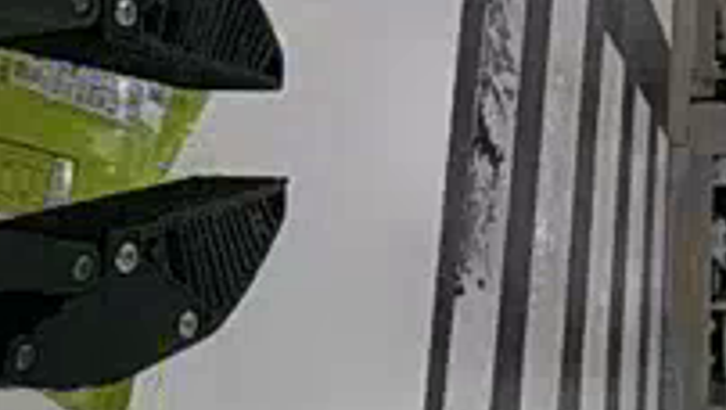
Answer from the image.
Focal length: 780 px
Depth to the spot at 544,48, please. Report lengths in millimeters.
It's roughly 3259 millimeters from the lens.
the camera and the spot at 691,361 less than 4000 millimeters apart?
No.
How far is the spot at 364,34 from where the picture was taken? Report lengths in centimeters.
Depth: 54.2 centimeters.
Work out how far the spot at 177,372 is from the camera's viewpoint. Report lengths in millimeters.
Roughly 406 millimeters.
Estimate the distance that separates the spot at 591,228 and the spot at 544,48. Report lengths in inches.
I'd say 46.8 inches.
